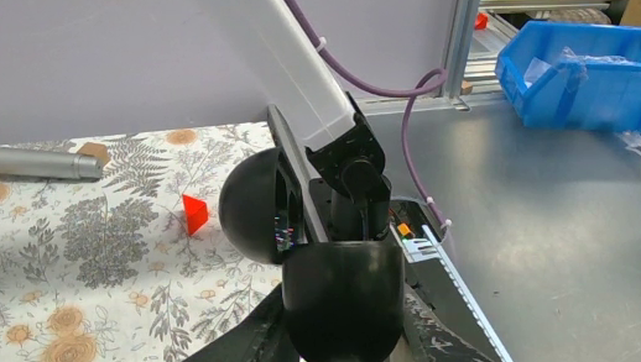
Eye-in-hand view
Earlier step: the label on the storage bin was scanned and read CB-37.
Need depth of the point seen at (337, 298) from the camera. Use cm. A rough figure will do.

Roughly 9 cm.

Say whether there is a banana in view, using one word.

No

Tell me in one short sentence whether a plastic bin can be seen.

Yes, there is a plastic bin in view.

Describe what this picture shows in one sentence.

A white and black robot arm with a purple cable reaches over a work surface partly covered by a floral-patterned sheet, with a small red object on the sheet and a blue bin at the upper right.

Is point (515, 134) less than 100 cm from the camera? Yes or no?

Yes.

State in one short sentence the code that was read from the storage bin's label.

The storage bin's label read CB-37.

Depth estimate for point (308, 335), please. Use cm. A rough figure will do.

Roughly 10 cm.

